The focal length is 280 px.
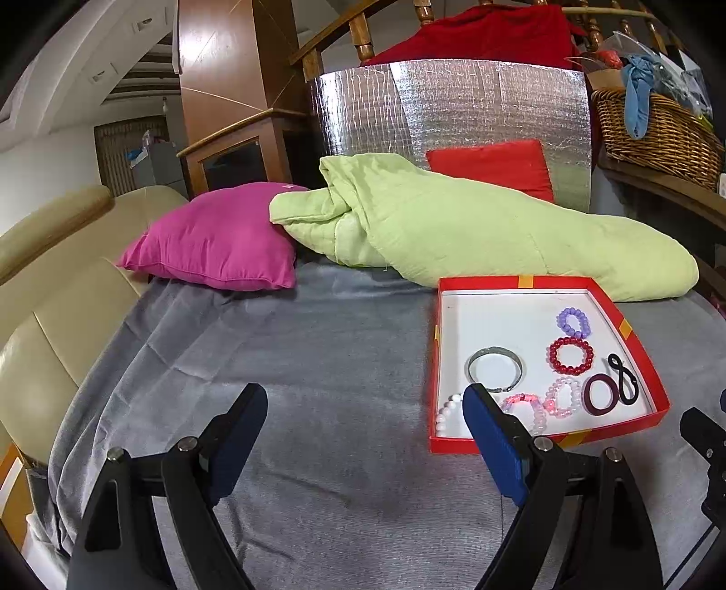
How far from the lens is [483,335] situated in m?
0.328

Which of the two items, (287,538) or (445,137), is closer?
(287,538)

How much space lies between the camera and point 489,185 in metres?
0.405

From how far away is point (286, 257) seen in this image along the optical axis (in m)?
0.480

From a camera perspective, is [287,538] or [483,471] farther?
[483,471]

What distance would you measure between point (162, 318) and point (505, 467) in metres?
0.576

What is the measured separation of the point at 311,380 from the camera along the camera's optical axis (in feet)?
1.063

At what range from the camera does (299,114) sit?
784 millimetres

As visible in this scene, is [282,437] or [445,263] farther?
[445,263]

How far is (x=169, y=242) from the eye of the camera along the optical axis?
43.6 cm

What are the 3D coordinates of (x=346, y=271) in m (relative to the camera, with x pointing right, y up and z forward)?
(-0.029, 0.074, 0.502)

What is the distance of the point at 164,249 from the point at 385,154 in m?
0.483

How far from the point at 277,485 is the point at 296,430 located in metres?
0.065

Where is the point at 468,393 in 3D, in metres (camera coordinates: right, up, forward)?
(0.046, -0.035, 0.111)

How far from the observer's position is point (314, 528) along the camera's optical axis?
0.562ft

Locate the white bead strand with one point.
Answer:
(447, 411)

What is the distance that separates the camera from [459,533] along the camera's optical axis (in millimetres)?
151

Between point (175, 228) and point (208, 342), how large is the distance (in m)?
0.240
